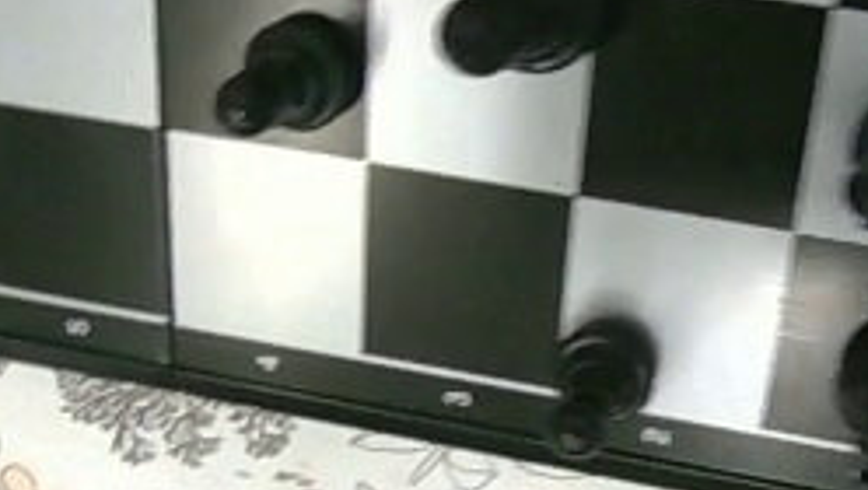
**Question:** Considering only horizontal position, should the small black pawn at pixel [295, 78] be moved right or left to be centred in the frame?
**Answer:** right

**Question:** Can you tell me if the small black pawn is narrow enough for a gripper that opens to 3cm?
**Answer:** yes

